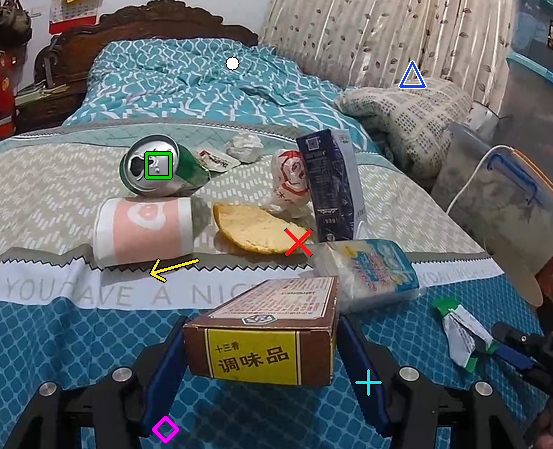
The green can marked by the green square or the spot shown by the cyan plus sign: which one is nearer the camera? Pretty sure it's the spot shown by the cyan plus sign.
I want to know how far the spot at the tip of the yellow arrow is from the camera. Its depth is about 8.3 inches.
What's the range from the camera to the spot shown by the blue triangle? Roughly 46.7 inches from the viewpoint.
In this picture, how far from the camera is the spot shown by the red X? The spot shown by the red X sits about 10.4 inches away.
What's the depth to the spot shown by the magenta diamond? The spot shown by the magenta diamond sits about 4.6 inches away.
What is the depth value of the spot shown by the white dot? Around 63.3 inches.
